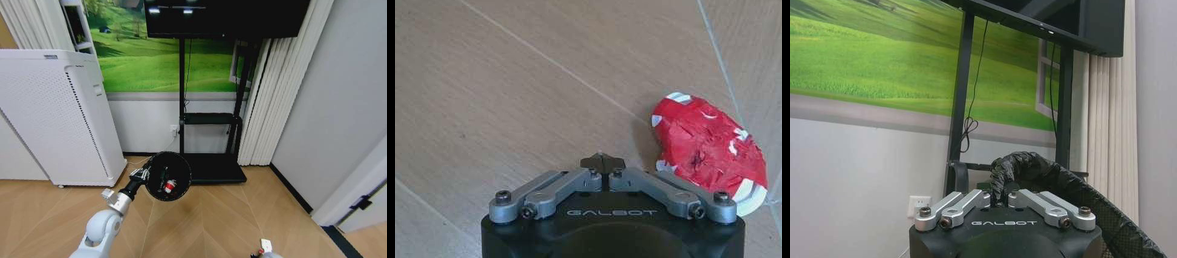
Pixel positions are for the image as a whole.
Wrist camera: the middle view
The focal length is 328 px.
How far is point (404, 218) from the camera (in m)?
0.23
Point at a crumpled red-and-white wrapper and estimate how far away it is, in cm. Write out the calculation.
Position in the image: (708, 153)
Opposite edges: (650, 118), (767, 182)
Apparent size = sqrt((767 - 650)^2 + (182 - 118)^2) = 133 px
Physical size: about 9.1 cm
Depth = focal length * physical size / apparent size = 328 * 9.1 / 133 = 22.4 cm
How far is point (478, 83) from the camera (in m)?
0.26
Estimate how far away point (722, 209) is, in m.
0.12
